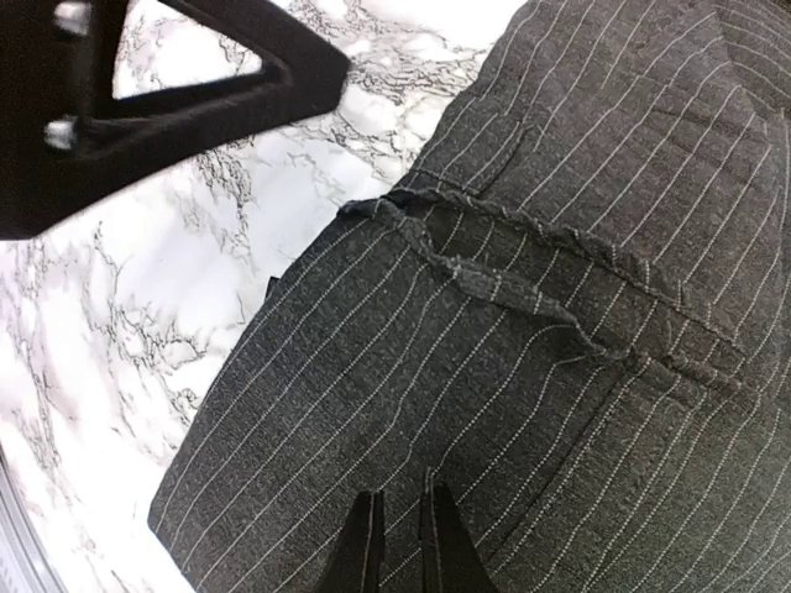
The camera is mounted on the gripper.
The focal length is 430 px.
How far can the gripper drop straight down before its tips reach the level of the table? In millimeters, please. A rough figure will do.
I'd estimate 59 mm.
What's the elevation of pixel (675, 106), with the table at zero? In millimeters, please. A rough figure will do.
Its height is 27 mm.
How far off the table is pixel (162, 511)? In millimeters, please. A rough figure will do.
It's 25 mm up.
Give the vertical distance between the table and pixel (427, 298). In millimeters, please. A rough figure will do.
It's 28 mm up.
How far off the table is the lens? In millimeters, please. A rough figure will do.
It's 158 mm up.
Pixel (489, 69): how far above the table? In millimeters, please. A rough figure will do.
It's 19 mm up.
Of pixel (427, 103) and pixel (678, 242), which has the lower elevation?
It's pixel (427, 103).
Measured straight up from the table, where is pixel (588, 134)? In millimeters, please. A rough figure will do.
Its height is 23 mm.
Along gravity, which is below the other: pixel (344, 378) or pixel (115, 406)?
Pixel (115, 406) is lower.
